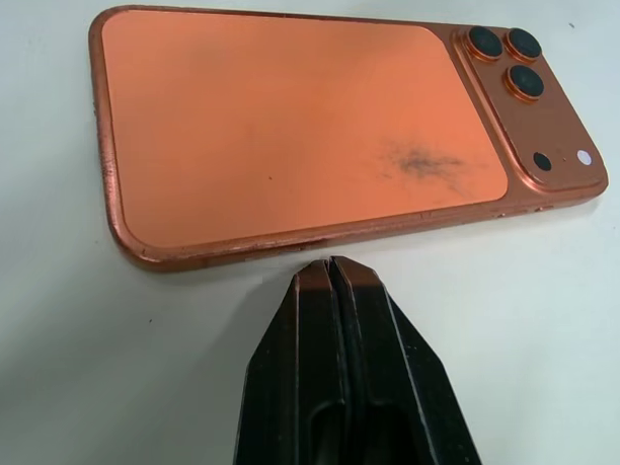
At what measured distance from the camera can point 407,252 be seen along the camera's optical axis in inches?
4.25

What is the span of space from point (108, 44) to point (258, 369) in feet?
0.29

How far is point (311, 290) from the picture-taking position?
74mm

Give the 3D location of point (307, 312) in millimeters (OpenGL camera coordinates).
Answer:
(0, -14, -69)

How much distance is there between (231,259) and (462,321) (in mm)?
63

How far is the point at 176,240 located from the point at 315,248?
0.108 feet

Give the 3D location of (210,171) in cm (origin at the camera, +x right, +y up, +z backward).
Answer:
(-2.3, 1.4, -9.2)

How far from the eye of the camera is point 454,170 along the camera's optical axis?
4.63 inches

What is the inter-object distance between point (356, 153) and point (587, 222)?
93 mm

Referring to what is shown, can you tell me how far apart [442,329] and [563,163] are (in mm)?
73

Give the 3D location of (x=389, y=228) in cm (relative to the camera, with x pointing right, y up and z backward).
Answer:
(2.0, 0.1, -10.2)

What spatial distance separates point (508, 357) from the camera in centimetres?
10.7

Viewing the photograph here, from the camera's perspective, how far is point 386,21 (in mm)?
131

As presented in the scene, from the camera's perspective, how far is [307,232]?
0.10 meters

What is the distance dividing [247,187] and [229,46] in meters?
0.04

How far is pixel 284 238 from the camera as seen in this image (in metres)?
0.09

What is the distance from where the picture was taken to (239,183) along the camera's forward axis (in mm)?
93

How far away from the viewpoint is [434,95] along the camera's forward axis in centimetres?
12.4
